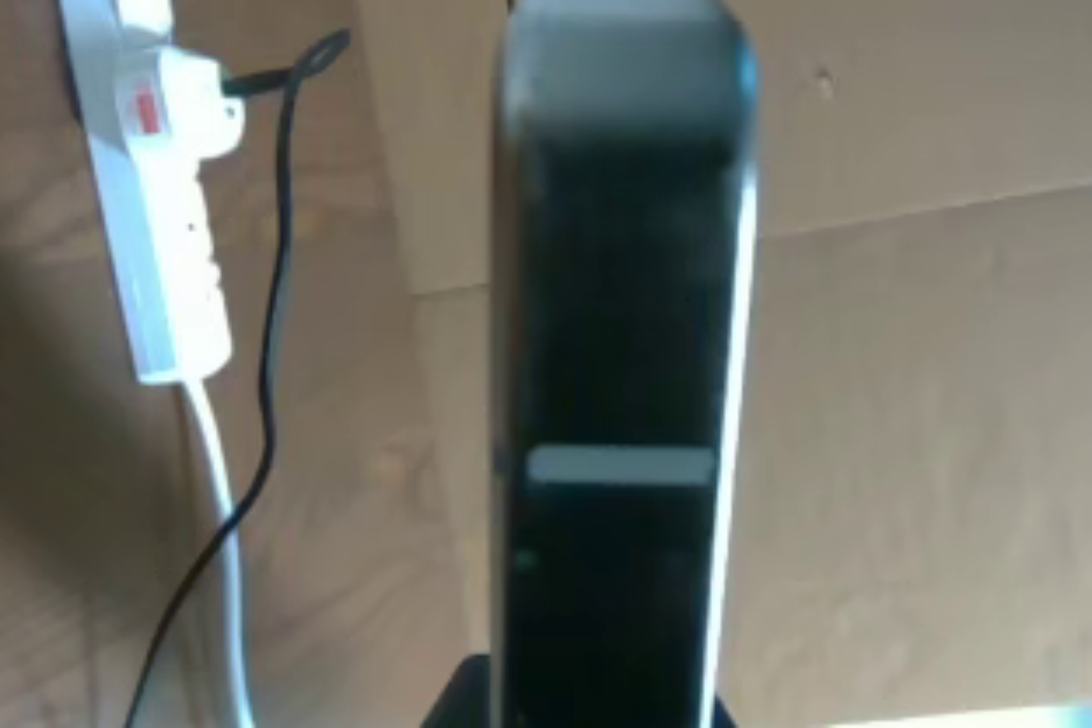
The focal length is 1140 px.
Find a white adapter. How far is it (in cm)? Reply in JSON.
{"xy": [166, 120], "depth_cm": 49.9}
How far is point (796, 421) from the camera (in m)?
0.94
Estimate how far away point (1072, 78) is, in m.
0.87
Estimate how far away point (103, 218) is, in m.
0.52
